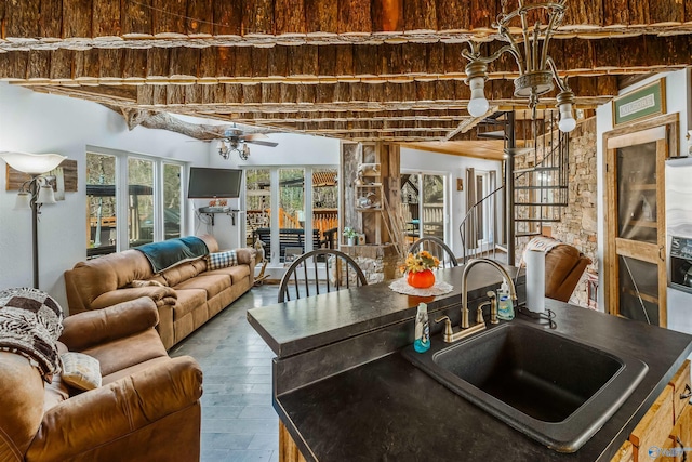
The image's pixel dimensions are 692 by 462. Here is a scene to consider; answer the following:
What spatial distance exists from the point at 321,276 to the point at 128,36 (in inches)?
198

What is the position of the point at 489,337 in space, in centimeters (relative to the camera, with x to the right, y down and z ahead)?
(65, 48, 145)

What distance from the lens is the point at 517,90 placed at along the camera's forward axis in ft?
4.12

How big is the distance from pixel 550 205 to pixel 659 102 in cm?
151

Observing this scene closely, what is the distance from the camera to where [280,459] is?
3.62 ft

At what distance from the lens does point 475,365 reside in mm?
1403

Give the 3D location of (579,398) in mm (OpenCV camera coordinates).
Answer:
(950, 683, 1300)

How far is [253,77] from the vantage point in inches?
85.7

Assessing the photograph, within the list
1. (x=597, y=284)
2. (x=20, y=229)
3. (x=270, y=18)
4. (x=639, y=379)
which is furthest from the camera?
(x=597, y=284)

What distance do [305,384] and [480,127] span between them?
5.13 meters

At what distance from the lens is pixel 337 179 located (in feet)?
19.9

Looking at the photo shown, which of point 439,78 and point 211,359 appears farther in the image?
point 211,359

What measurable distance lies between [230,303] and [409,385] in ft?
14.3

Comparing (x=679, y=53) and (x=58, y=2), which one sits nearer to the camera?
(x=58, y=2)

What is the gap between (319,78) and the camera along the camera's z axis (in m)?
2.19

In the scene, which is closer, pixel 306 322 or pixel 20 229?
pixel 306 322

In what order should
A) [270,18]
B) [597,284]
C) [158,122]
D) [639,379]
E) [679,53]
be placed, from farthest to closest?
[158,122] → [597,284] → [679,53] → [270,18] → [639,379]

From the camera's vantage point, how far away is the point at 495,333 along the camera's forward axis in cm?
148

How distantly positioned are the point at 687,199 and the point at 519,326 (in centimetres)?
184

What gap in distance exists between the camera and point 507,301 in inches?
63.0

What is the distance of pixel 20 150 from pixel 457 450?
4.01 meters

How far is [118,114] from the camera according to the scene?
4.16 metres

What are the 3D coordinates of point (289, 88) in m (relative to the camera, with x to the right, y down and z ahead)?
(-0.49, -1.22, 2.73)
